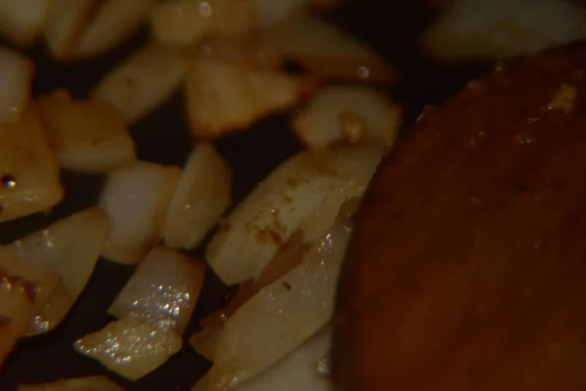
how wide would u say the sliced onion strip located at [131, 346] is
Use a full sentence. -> The sliced onion strip located at [131, 346] has a width of 0.7 centimeters.
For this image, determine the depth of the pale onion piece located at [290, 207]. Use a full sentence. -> The camera sees the pale onion piece located at [290, 207] at a depth of 13.8 centimeters.
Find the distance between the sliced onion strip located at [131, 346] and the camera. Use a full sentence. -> The distance from the camera to the sliced onion strip located at [131, 346] comes out to 13.5 centimeters.
